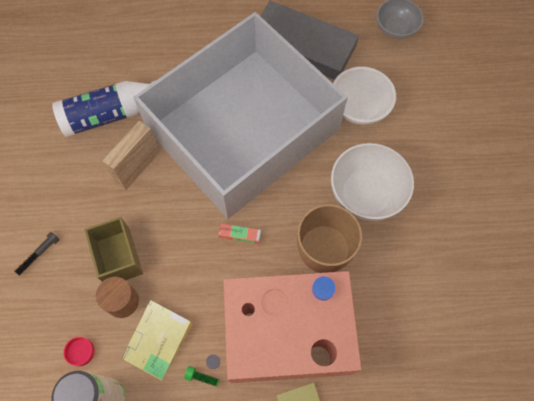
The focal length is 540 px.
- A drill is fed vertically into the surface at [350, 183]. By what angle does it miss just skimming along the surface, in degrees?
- roughly 89°
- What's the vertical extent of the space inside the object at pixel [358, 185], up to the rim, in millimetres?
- roughly 46 mm
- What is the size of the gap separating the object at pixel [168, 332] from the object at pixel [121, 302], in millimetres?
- roughly 18 mm
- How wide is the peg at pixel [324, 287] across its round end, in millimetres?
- roughly 30 mm
